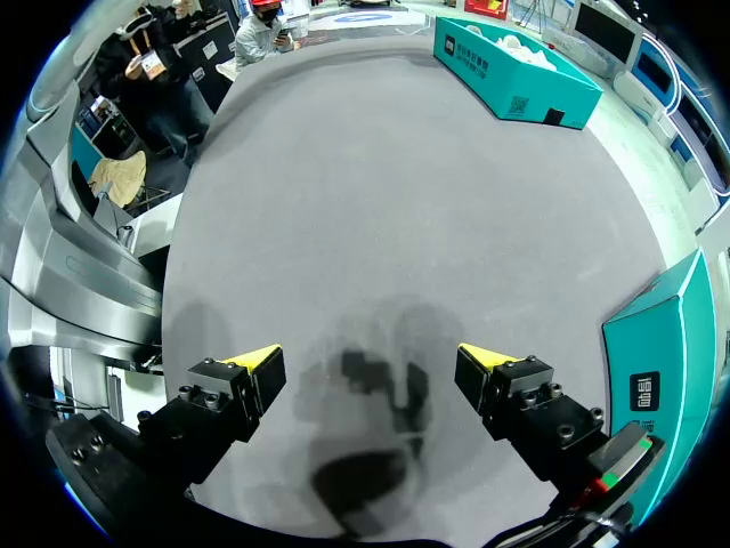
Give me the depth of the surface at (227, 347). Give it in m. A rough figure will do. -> 0.24 m
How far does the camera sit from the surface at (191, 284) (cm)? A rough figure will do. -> 27 cm
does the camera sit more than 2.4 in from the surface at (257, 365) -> Yes
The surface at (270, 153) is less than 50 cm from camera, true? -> Yes
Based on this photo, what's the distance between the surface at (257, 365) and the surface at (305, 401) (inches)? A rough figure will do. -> 6 in
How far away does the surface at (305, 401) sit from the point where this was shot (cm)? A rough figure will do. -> 21 cm
